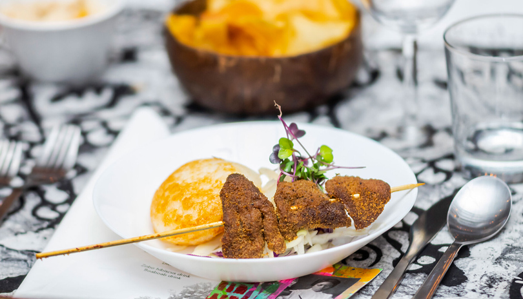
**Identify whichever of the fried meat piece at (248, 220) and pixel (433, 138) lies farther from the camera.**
pixel (433, 138)

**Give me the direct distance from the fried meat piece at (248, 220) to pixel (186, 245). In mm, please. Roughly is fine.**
approximately 57 mm

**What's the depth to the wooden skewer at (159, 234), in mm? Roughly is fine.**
approximately 402 mm

